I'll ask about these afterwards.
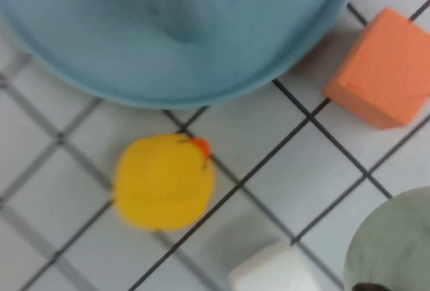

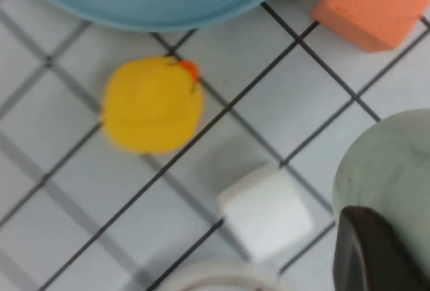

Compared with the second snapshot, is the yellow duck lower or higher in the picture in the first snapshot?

lower

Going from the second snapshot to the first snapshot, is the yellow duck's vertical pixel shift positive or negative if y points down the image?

positive

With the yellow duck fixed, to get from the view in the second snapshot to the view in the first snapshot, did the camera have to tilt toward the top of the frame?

yes

